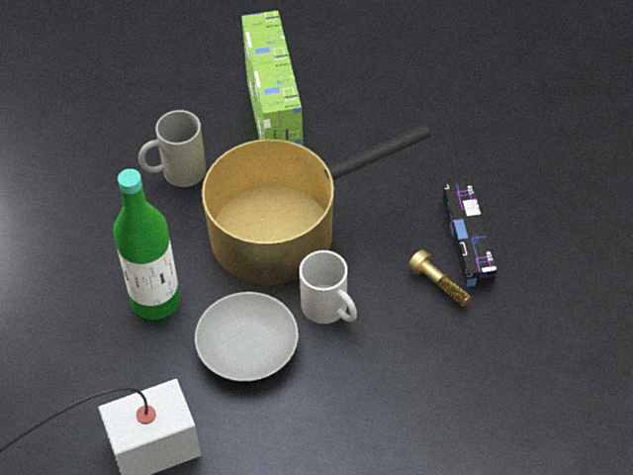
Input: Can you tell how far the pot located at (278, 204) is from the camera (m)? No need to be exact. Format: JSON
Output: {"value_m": 2.1}
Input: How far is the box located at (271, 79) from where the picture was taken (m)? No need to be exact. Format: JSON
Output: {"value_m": 2.0}
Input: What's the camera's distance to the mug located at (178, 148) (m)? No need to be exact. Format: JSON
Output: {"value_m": 2.0}
